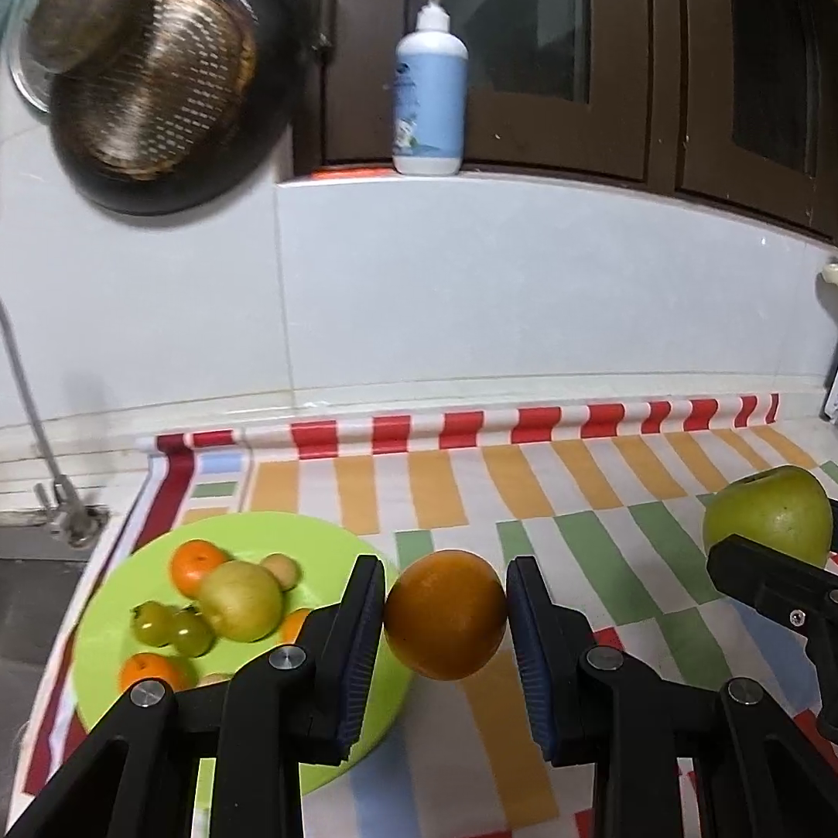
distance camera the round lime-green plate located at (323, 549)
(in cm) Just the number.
31.8

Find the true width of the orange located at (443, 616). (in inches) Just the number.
1.2

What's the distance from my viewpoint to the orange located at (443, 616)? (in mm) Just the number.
106

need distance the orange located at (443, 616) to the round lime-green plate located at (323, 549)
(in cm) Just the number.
23.0

